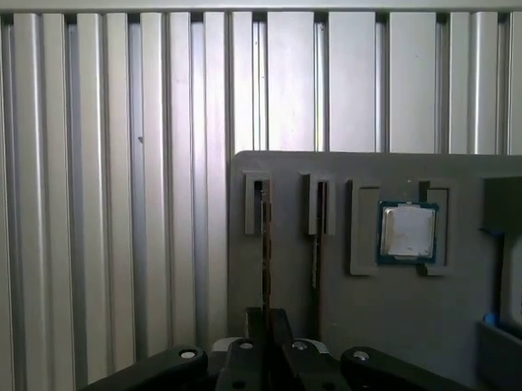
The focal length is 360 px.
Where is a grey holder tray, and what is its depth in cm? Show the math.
Pixel: (418, 313)
Edges: (229, 265), (497, 270)
Span in pixels = √((497 − 229)² + (270 − 265)²) = 268 px
Physical span ≈ 16.7 cm
Distance = focal length × physical span ÷ span in pixels = 360 × 16.7 ÷ 268 = 22.4 cm
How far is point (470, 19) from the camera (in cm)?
22.4
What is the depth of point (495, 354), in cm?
20.9
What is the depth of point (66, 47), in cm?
22.1
